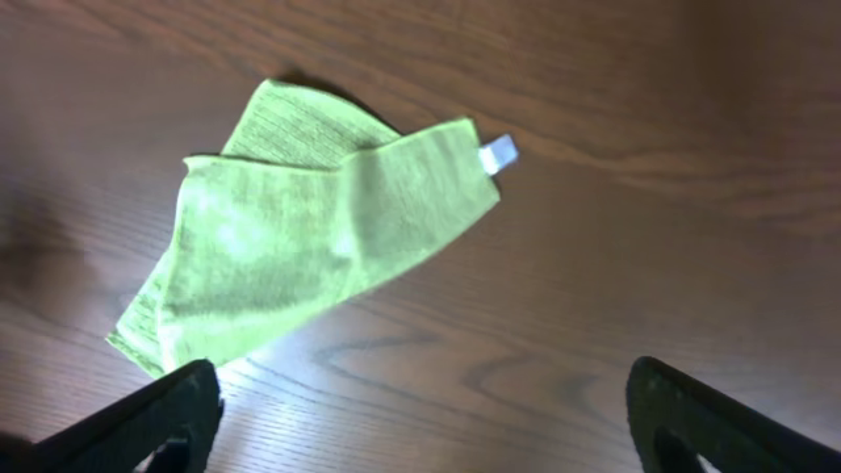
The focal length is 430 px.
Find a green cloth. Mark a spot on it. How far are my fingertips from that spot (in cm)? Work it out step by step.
Where the fingertips would meet: at (415, 391), depth ~ 9.5 cm
Green cloth: at (329, 201), depth ~ 36.7 cm
Ahead = object depth - fingertip depth = 36.7 - 9.5 = 27.2 cm
Right of the fingertips ~ -7.5 cm
Down from the fingertips ~ -6.3 cm
Straight-line distance = sqrt(ahead**2 + right**2 + down**2) = sqrt(27.2**2 + (-7.5)**2 + (-6.3)**2) = 28.9 cm
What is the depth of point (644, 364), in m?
0.09
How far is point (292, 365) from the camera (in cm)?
39.1
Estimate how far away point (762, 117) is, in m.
0.37
